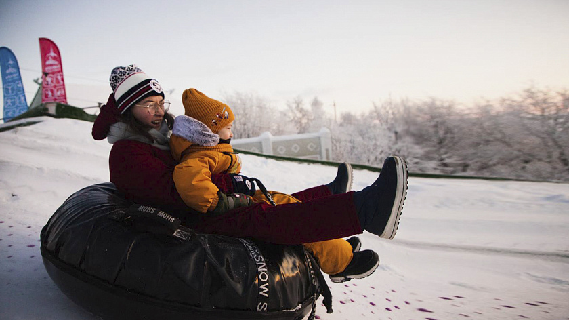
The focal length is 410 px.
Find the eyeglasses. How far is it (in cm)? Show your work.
Pixel: (156, 106)
Edge pixels: (135, 105), (169, 106)
Size in pixels = sqrt((169 - 135)^2 + (106 - 105)^2) = 34 px
Actual size ≈ 13.1 cm
Depth = focal length * actual size / size in pixels = 410 * 13.1 / 34 = 158.0 cm
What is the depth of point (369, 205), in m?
1.219
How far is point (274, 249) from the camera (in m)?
1.282
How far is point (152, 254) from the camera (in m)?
1.142
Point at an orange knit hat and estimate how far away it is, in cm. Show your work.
Pixel: (206, 110)
Edge pixels: (181, 95), (229, 123)
Size in pixels = sqrt((229 - 181)^2 + (123 - 95)^2) = 56 px
Actual size ≈ 21.5 cm
Depth = focal length * actual size / size in pixels = 410 * 21.5 / 56 = 157.4 cm
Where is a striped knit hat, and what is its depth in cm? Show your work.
Pixel: (132, 86)
Edge pixels: (110, 84), (161, 89)
Size in pixels = sqrt((161 - 110)^2 + (89 - 84)^2) = 51 px
Actual size ≈ 18.9 cm
Depth = focal length * actual size / size in pixels = 410 * 18.9 / 51 = 151.9 cm
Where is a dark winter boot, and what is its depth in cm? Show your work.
Pixel: (383, 199)
Edge pixels: (372, 232), (398, 156)
Size in pixels = sqrt((398 - 372)^2 + (232 - 156)^2) = 80 px
Actual size ≈ 23.9 cm
Depth = focal length * actual size / size in pixels = 410 * 23.9 / 80 = 122.5 cm
